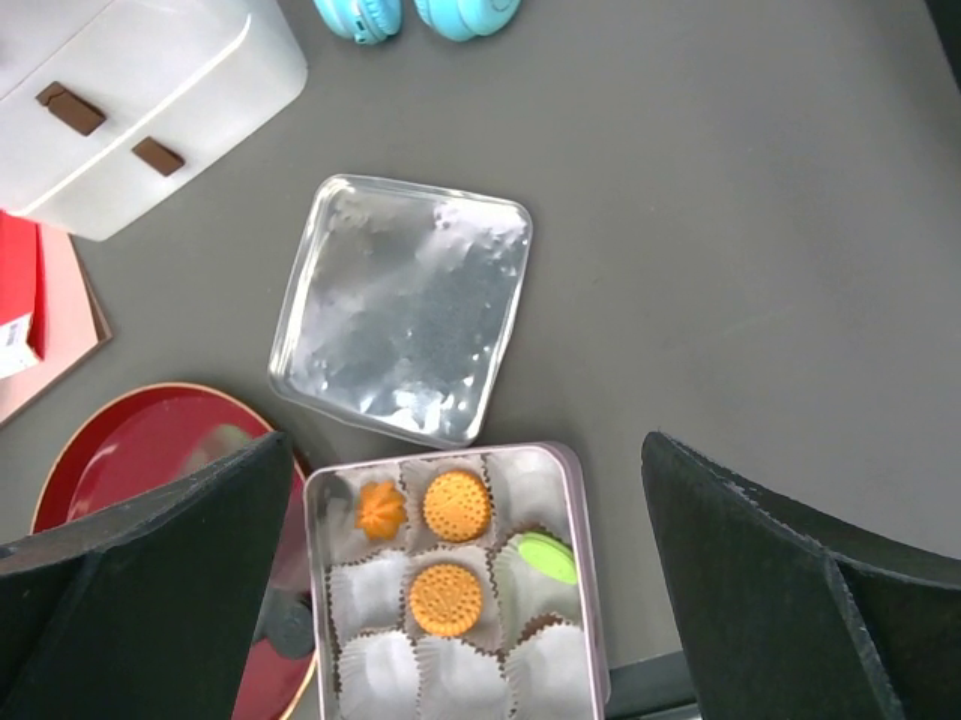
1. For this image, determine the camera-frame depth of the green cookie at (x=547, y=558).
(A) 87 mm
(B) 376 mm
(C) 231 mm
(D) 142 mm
(B)
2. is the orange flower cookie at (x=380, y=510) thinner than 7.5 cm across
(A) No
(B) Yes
(B)
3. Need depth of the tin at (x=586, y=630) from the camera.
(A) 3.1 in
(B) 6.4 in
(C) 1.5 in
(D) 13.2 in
(D)
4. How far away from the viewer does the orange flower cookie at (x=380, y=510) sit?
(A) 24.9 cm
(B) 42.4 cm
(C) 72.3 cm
(B)
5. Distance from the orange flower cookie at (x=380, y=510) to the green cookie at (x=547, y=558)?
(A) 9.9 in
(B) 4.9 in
(B)
